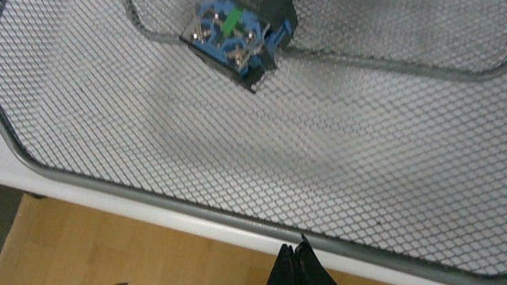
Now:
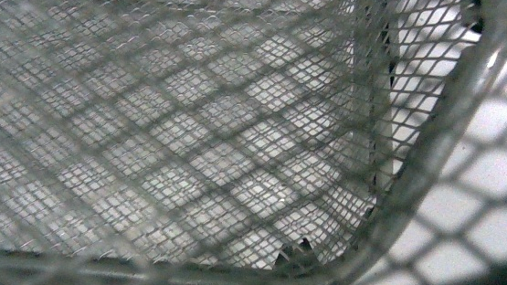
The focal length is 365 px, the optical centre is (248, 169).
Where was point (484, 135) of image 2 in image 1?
out of view
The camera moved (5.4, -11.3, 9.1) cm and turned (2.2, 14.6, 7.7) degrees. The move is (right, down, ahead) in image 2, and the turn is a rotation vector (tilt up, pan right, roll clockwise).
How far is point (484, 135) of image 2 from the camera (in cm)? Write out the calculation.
Same point in image 1: out of view, so can't triangulate
Estimated depth ≈ 19.7 cm
